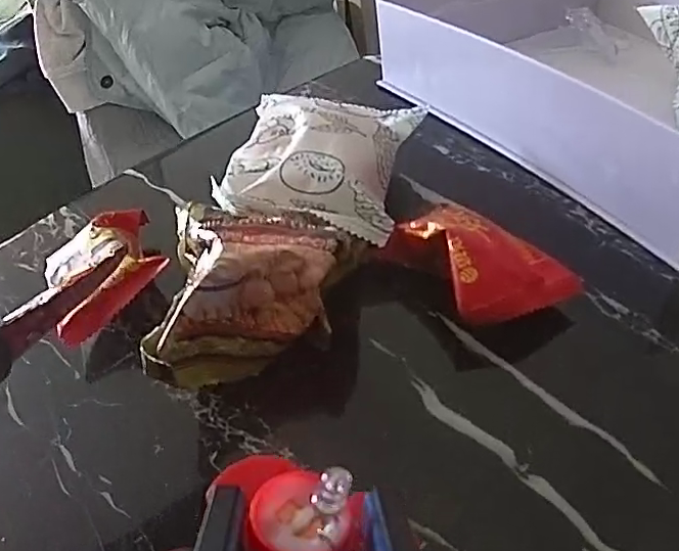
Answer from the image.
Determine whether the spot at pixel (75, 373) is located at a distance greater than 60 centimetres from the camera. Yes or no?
no

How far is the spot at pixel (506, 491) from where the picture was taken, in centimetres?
Approximately 18.2 centimetres.

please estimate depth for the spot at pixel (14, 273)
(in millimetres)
Its depth is about 292 millimetres.

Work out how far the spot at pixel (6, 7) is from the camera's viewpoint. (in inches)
63.6 inches.

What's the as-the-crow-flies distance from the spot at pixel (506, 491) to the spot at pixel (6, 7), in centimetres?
Best guess: 200.1 centimetres.

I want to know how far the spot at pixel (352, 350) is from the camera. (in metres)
Approximately 0.231 metres.

